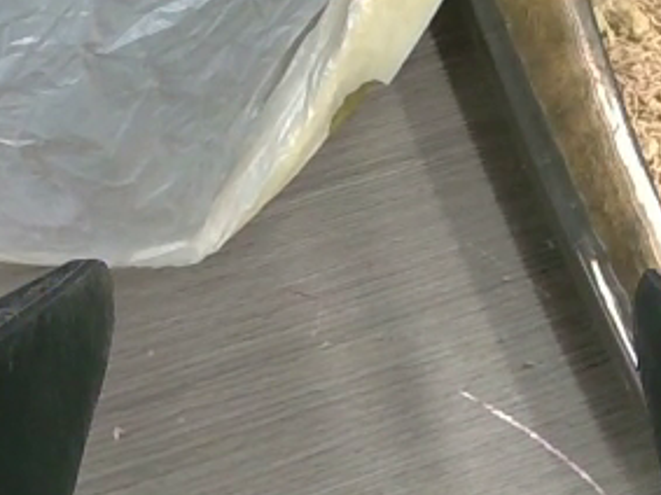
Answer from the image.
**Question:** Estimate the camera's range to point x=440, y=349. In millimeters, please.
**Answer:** About 385 millimeters

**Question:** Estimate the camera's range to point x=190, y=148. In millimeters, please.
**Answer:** About 230 millimeters

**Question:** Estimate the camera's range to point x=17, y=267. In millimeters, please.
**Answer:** About 391 millimeters

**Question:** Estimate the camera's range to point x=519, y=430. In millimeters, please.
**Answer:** About 381 millimeters

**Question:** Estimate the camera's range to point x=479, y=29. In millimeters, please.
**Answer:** About 347 millimeters

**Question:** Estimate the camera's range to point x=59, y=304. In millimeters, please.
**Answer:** About 128 millimeters

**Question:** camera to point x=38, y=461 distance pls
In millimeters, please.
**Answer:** About 123 millimeters

